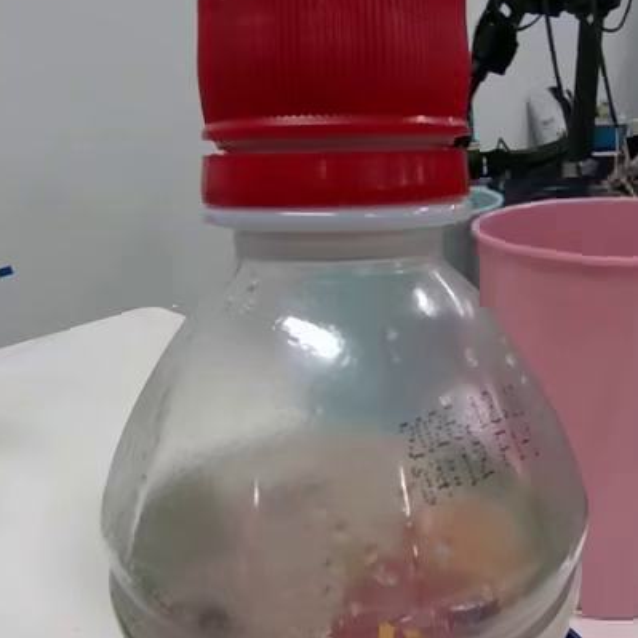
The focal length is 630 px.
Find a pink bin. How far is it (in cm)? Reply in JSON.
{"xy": [635, 333], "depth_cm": 28.9}
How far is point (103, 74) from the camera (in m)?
1.33
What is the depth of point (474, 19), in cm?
201.1
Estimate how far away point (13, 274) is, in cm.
133.5
